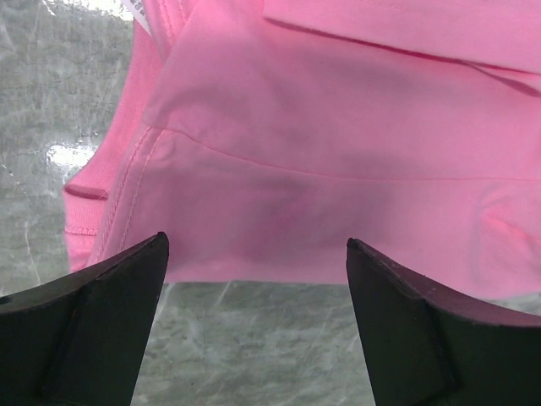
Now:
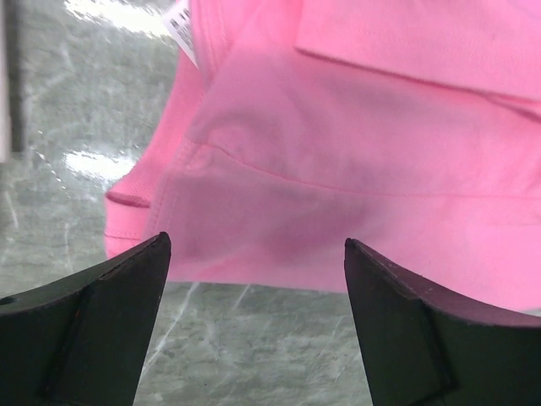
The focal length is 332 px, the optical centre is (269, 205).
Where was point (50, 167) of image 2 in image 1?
[1, 161]
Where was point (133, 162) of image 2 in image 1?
[92, 152]
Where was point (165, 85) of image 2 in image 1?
[122, 63]
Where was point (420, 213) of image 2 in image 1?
[411, 196]
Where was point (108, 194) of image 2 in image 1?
[67, 188]
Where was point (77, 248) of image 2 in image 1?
[40, 248]
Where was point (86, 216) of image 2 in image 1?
[47, 213]
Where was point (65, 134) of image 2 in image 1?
[13, 123]
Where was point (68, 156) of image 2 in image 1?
[19, 147]
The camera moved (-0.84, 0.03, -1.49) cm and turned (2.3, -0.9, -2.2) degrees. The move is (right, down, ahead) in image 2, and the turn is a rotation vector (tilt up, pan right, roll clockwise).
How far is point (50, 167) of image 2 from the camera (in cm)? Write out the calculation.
In image 1: (1, 161)
Lens distortion: small
Without the rotation = (1, 161) rotated by (-2.3, 0.9, 2.2) degrees = (12, 165)
Shift in x = 12 − 50 = -38 px
Pixels from centre = 12 − 269 = -257 px
Depth = (focal length × move right − pixels from centre × move ahead) ÷ shift = (332 × (-0.84) − (-257) × (-1.49)) ÷ (-38) = (-278.88 − 382.93) ÷ (-38) = -661.81 ÷ (-38) = 17.4 cm
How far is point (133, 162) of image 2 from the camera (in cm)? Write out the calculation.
In image 1: (92, 152)
Lens distortion: small
Without the rotation = (92, 152) rotated by (-2.3, 0.9, 2.2) degrees = (102, 159)
Shift in x = 102 − 133 = -31 px
Pixels from centre = 102 − 269 = -167 px
Depth = (focal length × move right − pixels from centre × move ahead) ÷ shift = (332 × (-0.84) − (-167) × (-1.49)) ÷ (-31) = (-278.88 − 248.83) ÷ (-31) = -527.71 ÷ (-31) = 17.0 cm
